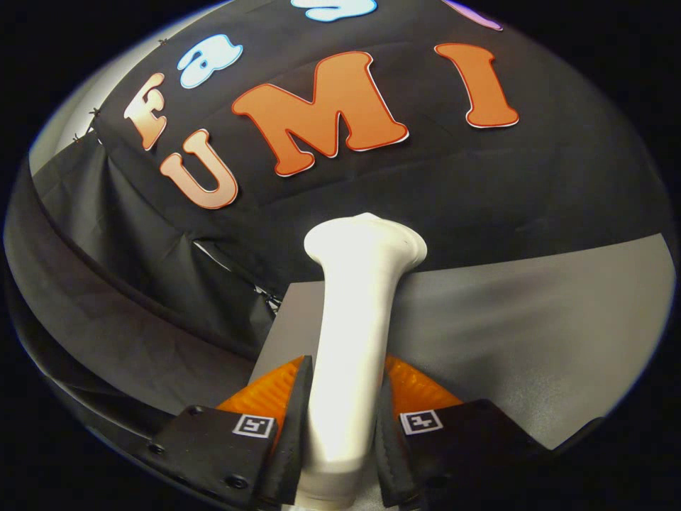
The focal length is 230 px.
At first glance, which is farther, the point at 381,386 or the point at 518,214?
the point at 518,214

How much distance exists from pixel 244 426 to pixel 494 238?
719 mm

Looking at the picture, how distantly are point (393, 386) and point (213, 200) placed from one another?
70.5 centimetres

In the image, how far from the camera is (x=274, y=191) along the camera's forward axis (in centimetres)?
57.7

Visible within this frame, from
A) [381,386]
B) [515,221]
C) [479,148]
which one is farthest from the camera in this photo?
[515,221]

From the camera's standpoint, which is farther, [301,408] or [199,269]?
[199,269]

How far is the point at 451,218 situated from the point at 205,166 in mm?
688

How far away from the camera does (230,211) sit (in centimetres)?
63.4

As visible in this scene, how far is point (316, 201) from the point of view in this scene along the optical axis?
58.2 cm

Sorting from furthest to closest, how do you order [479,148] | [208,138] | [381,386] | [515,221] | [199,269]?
[199,269]
[515,221]
[208,138]
[479,148]
[381,386]

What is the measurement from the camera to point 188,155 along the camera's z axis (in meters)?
0.496

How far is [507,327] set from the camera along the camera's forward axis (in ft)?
0.443

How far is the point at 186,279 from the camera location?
61.9 centimetres

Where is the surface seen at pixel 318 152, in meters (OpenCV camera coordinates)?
(-0.051, -0.273, 0.486)

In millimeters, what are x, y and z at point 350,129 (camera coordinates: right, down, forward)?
(23, -313, 435)

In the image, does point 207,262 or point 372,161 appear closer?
point 372,161

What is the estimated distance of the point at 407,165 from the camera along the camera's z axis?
47.6cm

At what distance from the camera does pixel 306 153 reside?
491 millimetres

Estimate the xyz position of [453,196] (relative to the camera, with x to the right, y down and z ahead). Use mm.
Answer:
(277, -169, 508)

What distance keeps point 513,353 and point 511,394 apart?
36 mm

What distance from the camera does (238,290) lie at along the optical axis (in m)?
0.754

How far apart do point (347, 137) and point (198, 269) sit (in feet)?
2.046

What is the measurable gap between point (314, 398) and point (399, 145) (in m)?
0.521
